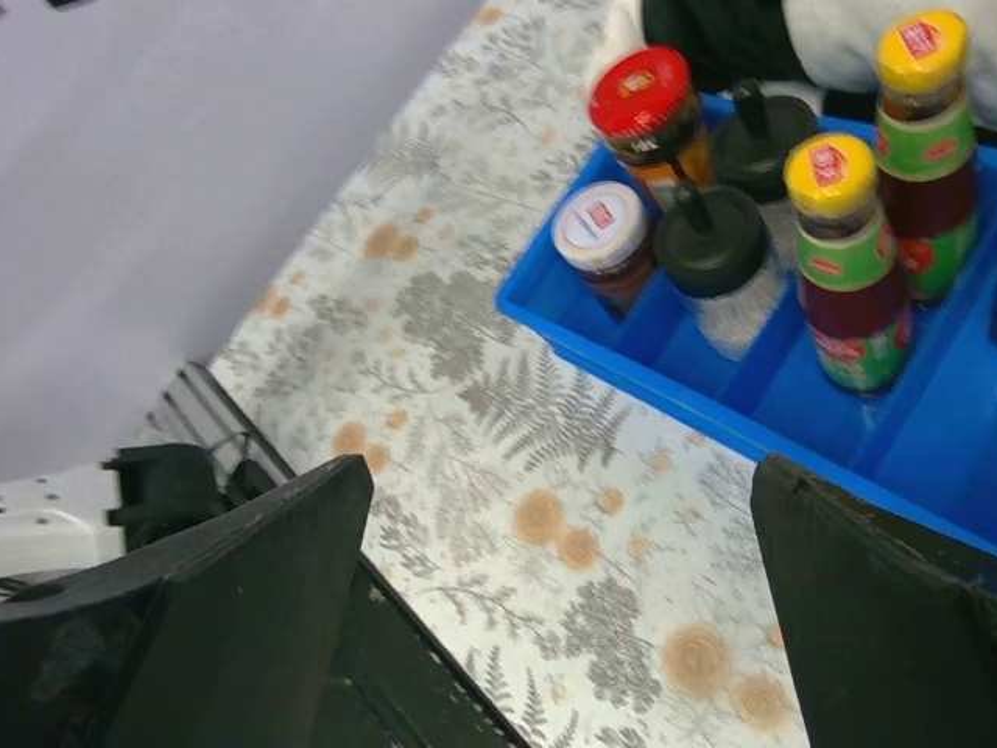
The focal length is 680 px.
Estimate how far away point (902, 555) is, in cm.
8.6
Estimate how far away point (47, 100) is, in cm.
58.7
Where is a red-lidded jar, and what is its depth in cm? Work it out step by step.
Position in the image: (644, 109)
Edge pixels: (611, 150), (700, 104)
Span in the image = sqrt((700 - 611)**2 + (150 - 104)**2) = 100 px
Physical span ~ 5.9 cm
Depth = focal length * physical span / span in the image = 680 * 5.9 / 100 = 40.1 cm
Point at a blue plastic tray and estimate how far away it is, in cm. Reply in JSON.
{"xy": [983, 451], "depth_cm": 36.9}
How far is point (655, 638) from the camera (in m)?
0.42
